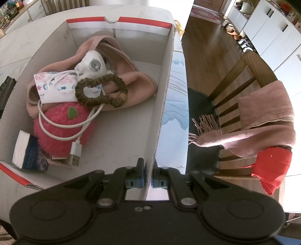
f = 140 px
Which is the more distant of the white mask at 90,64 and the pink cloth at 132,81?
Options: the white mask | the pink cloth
the pink cloth

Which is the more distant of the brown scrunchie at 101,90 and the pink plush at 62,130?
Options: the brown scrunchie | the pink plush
the brown scrunchie

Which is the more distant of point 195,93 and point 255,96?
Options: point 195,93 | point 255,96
point 195,93

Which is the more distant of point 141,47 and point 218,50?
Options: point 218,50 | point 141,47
point 218,50

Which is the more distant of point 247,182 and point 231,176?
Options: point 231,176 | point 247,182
point 247,182

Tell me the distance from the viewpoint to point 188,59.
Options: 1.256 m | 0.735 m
1.256 m

